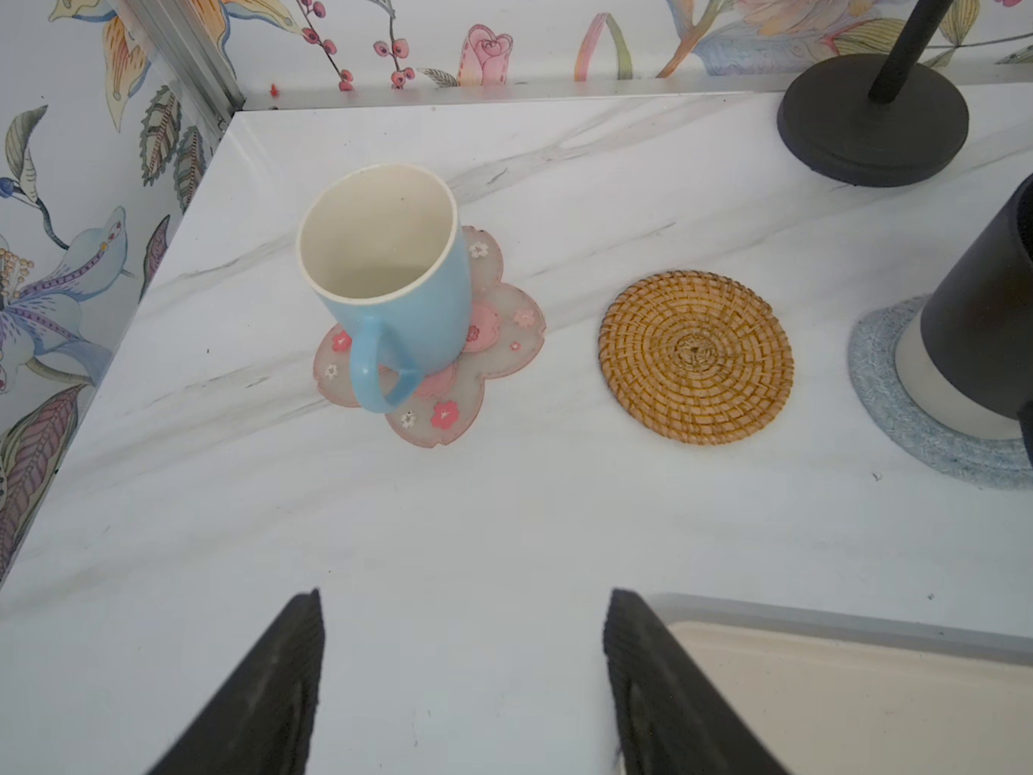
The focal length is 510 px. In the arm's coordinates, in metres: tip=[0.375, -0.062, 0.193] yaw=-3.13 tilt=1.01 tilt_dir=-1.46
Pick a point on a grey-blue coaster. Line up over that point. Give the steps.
Grey-blue coaster: at (983, 461)
Spot straight below the gripper: (518, 647)
Error right in the image: about 0.235 m
Error up in the image: about 0.071 m
Image right, in the arm's axes = (cos(yaw), sin(yaw)) = (cos(-3.13), sin(-3.13)) = (-1.000, -0.012)
Image up, in the arm's axes = (-sin(yaw), cos(yaw)) = (0.012, -1.000)
Move = error right * image right + error up * image up = 0.235 * (-1.000, -0.012) + 0.071 * (0.012, -1.000) = (-0.234, -0.074) m
Target = tip + move = (0.375, -0.062) + (-0.234, -0.074) = (0.141, -0.136) m
Length of the move = sqrt((-0.234)^2 + (-0.074)^2) = 0.245 m
Lined up before the move (within 0.02 m)? 0.245 >= 0.02, so no
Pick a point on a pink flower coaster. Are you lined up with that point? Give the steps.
Pink flower coaster: at (435, 417)
Spot straight below the gripper: (518, 647)
Error right in the image: about -0.044 m
Error up in the image: about 0.116 m
Image right, in the arm's axes = (cos(yaw), sin(yaw)) = (cos(-3.13), sin(-3.13)) = (-1.000, -0.012)
Image up, in the arm's axes = (-sin(yaw), cos(yaw)) = (0.012, -1.000)
Move = error right * image right + error up * image up = -0.044 * (-1.000, -0.012) + 0.116 * (0.012, -1.000) = (0.045, -0.115) m
Target = tip + move = (0.375, -0.062) + (0.045, -0.115) = (0.420, -0.177) m
Length of the move = sqrt(0.045^2 + (-0.115)^2) = 0.123 m
Lined up (within 0.02 m)? 0.123 >= 0.02, so no
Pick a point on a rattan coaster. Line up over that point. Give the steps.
Rattan coaster: at (696, 360)
Spot straight below the gripper: (518, 647)
Error right in the image: about 0.114 m
Error up in the image: about 0.136 m
Image right, in the arm's axes = (cos(yaw), sin(yaw)) = (cos(-3.13), sin(-3.13)) = (-1.000, -0.012)
Image up, in the arm's axes = (-sin(yaw), cos(yaw)) = (0.012, -1.000)
Move = error right * image right + error up * image up = 0.114 * (-1.000, -0.012) + 0.136 * (0.012, -1.000) = (-0.112, -0.137) m
Target = tip + move = (0.375, -0.062) + (-0.112, -0.137) = (0.263, -0.199) m
Length of the move = sqrt((-0.112)^2 + (-0.137)^2) = 0.177 m
Lined up before the move (within 0.02 m)? 0.177 >= 0.02, so no
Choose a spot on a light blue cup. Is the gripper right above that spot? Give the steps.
Light blue cup: at (379, 235)
Spot straight below the gripper: (518, 647)
Error right in the image: about -0.065 m
Error up in the image: about 0.195 m
Image right, in the arm's axes = (cos(yaw), sin(yaw)) = (cos(-3.13), sin(-3.13)) = (-1.000, -0.012)
Image up, in the arm's axes = (-sin(yaw), cos(yaw)) = (0.012, -1.000)
Move = error right * image right + error up * image up = -0.065 * (-1.000, -0.012) + 0.195 * (0.012, -1.000) = (0.067, -0.194) m
Target = tip + move = (0.375, -0.062) + (0.067, -0.194) = (0.442, -0.256) m
Length of the move = sqrt(0.067^2 + (-0.194)^2) = 0.205 m
Lined up (within 0.02 m)? 0.205 >= 0.02, so no
